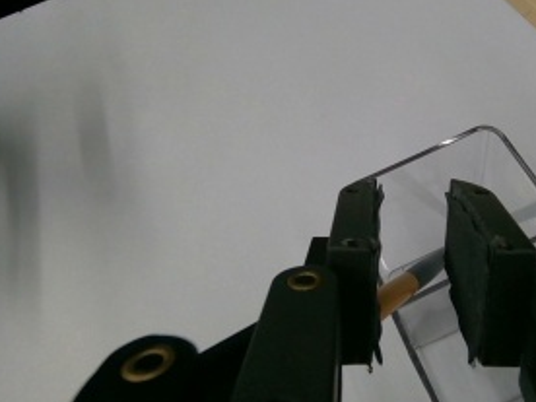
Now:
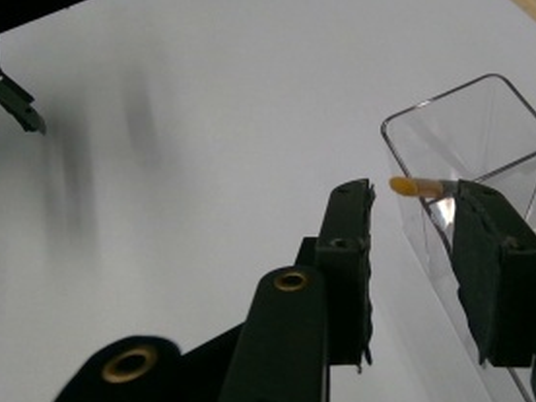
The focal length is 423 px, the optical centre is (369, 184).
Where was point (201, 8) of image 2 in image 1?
[166, 12]
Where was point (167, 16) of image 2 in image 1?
[130, 20]
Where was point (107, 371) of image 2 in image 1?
on the gripper
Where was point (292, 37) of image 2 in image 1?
[264, 47]
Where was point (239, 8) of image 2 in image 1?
[208, 12]
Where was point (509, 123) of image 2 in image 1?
[503, 180]
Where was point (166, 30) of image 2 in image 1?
[127, 36]
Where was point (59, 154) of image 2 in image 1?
[2, 180]
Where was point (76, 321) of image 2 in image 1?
[7, 385]
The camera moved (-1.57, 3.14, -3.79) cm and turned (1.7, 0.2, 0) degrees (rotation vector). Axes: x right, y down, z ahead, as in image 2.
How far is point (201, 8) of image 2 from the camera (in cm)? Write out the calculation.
Same point in image 1: (166, 12)
Lens distortion: small
Without the rotation = (166, 12) rotated by (-1.7, -0.2, 0) degrees = (167, 26)
Disparity in x = 167 - 201 = -34 px
Pixels from centre = 167 - 369 = -202 px
Depth = (focal length * move right - pixels from centre * move ahead) / disparity = (423 * (-1.57) - (-202) * (-3.79)) / (-34) = (-664.11 - 765.58) / (-34) = -1429.69 / (-34) = 42.0 cm
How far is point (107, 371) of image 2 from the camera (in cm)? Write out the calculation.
Same point in image 1: it moves with the camera, so can't triangulate
Depth by eye ~ 5.6 cm
